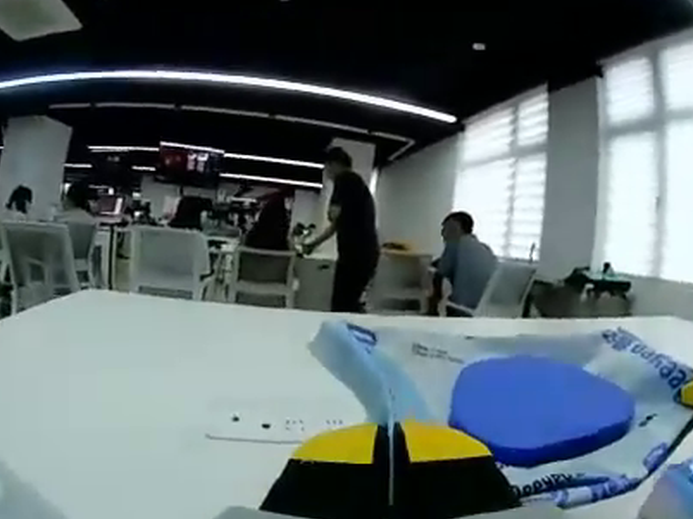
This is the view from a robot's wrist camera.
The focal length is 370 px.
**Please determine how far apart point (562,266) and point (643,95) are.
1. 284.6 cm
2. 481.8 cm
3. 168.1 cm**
3.

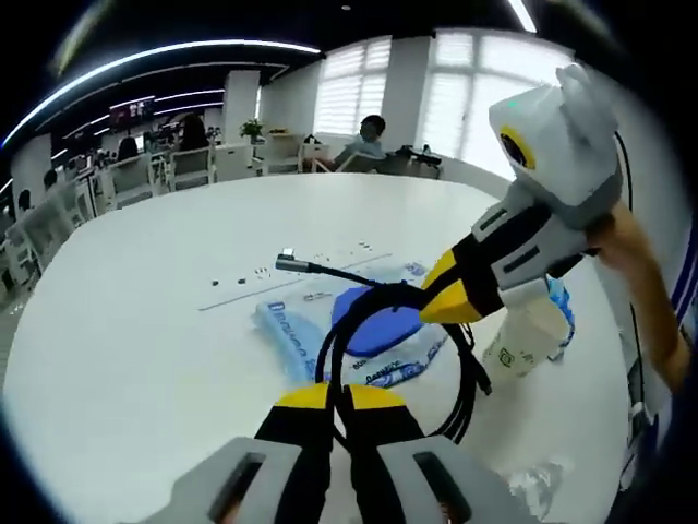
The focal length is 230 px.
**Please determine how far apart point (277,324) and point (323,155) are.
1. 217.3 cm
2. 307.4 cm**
2.

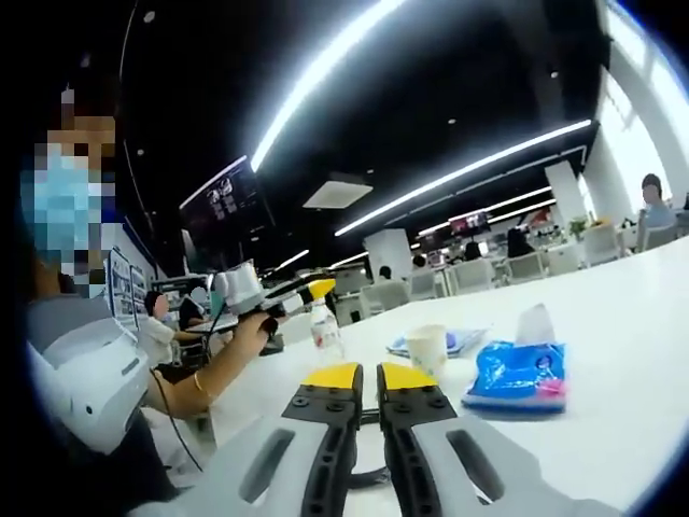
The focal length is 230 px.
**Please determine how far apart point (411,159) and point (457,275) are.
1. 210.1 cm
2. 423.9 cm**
1.

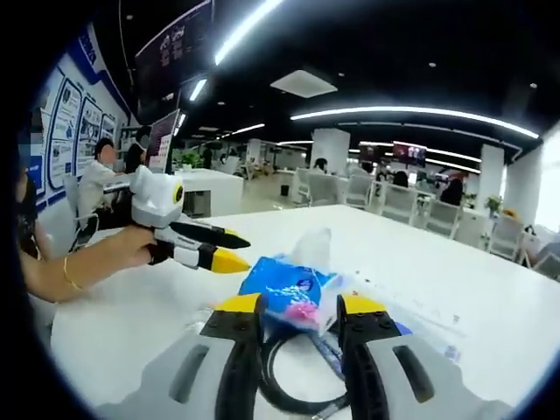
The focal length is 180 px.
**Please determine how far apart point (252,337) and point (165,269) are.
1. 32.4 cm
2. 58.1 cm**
1.

